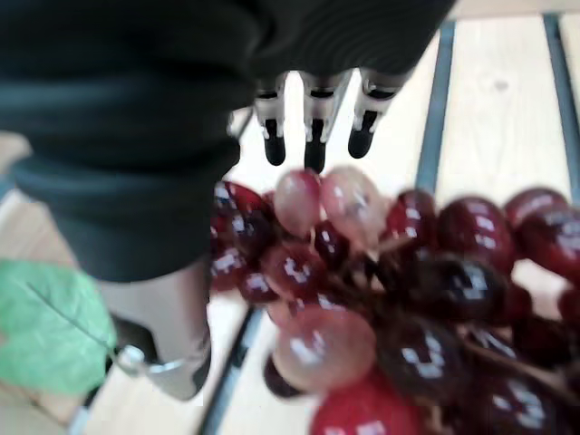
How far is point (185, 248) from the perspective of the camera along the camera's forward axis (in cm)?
6.7

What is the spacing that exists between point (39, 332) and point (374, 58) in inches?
10.34

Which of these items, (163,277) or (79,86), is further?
(163,277)

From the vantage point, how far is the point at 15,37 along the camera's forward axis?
36 millimetres

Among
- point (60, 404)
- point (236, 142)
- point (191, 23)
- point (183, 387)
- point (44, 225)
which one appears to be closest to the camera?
point (191, 23)

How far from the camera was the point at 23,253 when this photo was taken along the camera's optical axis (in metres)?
0.254

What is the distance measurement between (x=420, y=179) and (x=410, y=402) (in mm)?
147

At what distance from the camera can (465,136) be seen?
0.200 m

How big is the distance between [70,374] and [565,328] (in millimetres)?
261

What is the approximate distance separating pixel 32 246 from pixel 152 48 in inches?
11.66

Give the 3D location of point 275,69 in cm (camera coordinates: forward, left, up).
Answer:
(6.5, 0.0, 3.7)

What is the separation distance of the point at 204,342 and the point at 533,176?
0.688 feet

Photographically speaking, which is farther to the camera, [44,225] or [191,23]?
[44,225]

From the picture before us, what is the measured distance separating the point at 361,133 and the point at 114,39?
0.391 feet

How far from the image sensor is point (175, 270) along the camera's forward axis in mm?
69

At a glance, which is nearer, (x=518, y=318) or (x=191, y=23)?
(x=191, y=23)

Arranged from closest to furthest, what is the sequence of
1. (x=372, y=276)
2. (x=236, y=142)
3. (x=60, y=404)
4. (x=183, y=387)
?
1. (x=236, y=142)
2. (x=183, y=387)
3. (x=372, y=276)
4. (x=60, y=404)

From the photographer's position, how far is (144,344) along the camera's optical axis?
7.8 cm

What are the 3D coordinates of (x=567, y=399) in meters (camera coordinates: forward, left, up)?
(0.081, -0.084, -0.049)

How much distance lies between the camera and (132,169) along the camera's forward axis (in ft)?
0.170

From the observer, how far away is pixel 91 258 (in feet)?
0.205

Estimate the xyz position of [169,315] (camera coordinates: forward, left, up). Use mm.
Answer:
(75, 28, -22)

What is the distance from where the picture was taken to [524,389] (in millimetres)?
85
